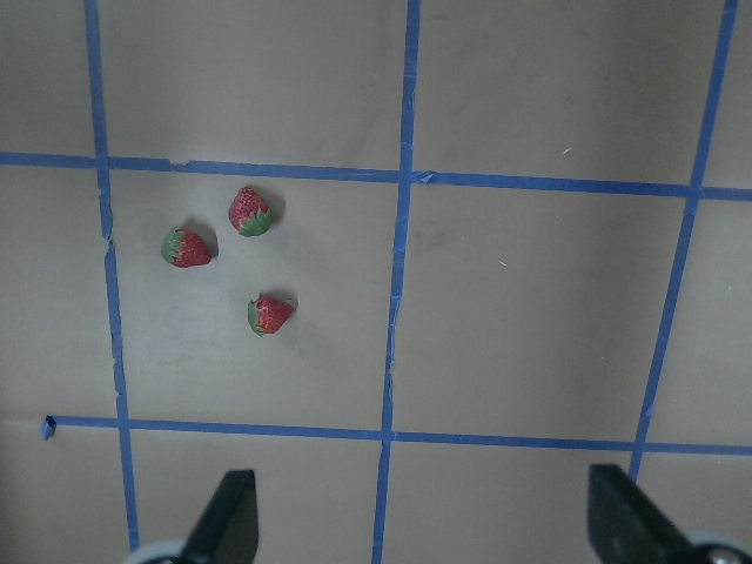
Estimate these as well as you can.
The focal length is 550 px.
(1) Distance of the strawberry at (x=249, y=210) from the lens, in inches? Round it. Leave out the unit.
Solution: 17
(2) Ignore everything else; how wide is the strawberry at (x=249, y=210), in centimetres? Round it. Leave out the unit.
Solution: 4
